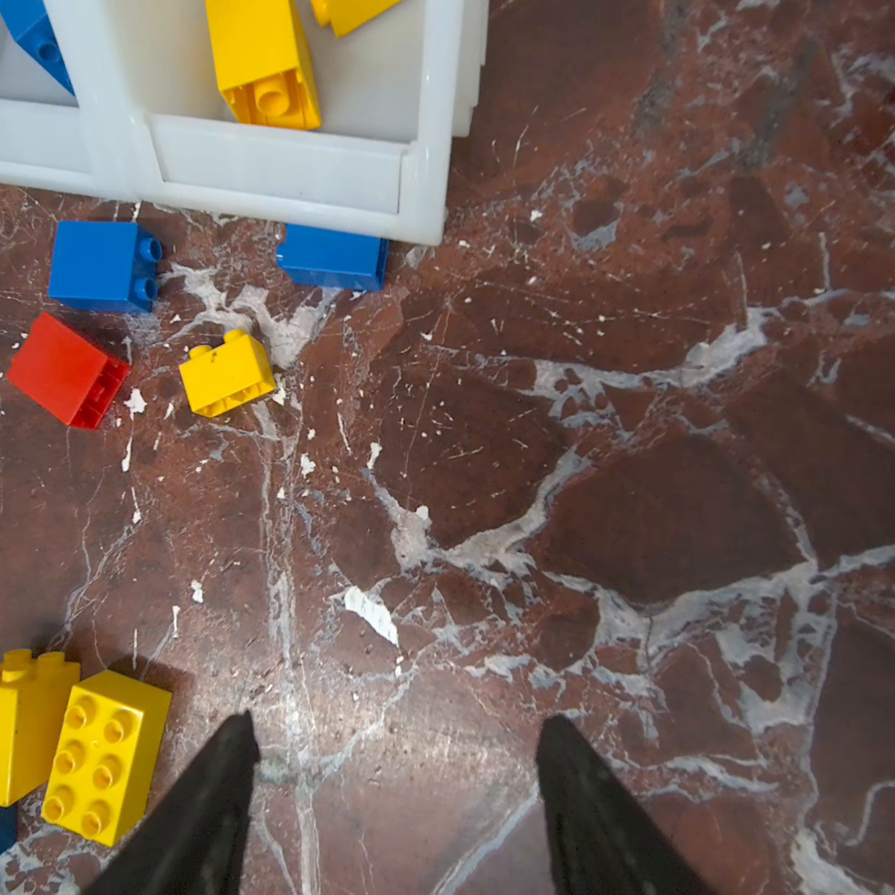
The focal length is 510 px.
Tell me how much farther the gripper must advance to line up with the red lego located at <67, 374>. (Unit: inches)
5.6 inches ahead.

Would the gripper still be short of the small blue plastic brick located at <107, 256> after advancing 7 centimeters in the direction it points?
yes

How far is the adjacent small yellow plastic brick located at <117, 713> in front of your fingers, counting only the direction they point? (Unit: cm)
Close to 6.9 centimeters.

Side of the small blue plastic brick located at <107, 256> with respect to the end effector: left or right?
Hmm, left.

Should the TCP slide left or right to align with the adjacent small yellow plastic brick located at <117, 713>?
Hmm, left.

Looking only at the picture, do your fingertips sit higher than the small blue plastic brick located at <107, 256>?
No.

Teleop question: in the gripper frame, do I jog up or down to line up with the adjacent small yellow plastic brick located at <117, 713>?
You'd move down.

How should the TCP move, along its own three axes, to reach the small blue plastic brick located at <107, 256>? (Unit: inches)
Move the gripper 4.6 inches to the left, 2.4 inches up and 6.4 inches forward.

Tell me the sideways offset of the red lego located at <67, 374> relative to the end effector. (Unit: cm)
Roughly 13.2 centimeters to the left.

